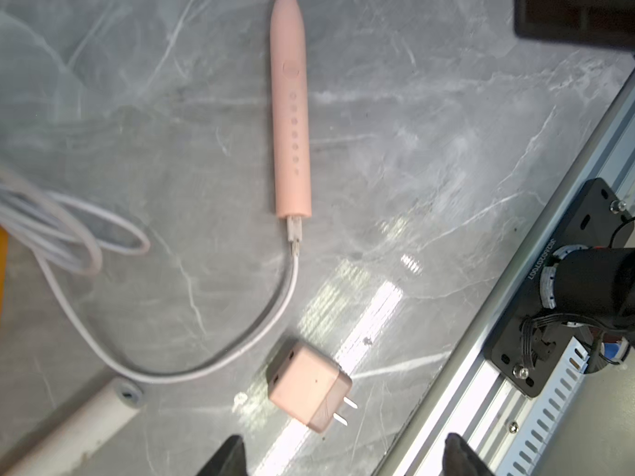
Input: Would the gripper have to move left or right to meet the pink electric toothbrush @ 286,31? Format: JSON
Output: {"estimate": "left"}
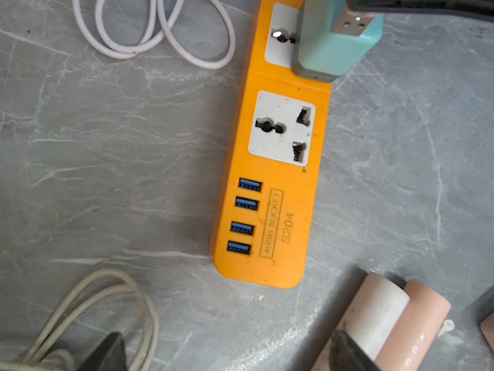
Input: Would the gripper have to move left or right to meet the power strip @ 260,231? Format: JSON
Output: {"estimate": "right"}
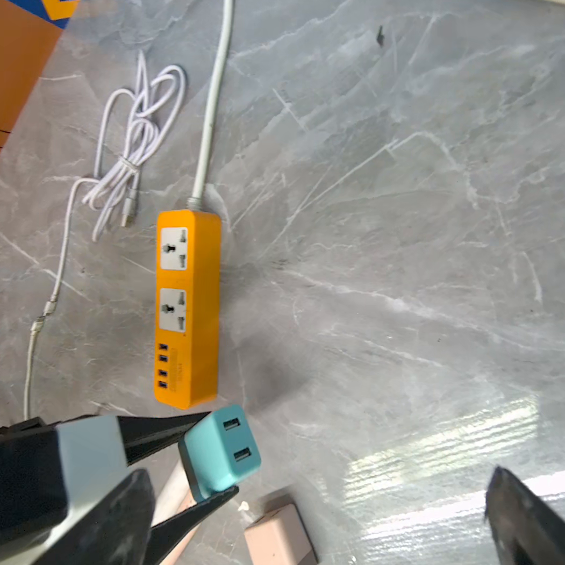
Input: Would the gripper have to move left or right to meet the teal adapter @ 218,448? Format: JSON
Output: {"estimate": "left"}
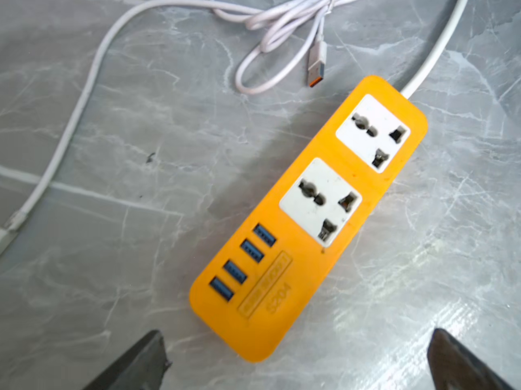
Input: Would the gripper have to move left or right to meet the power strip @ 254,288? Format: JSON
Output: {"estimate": "left"}
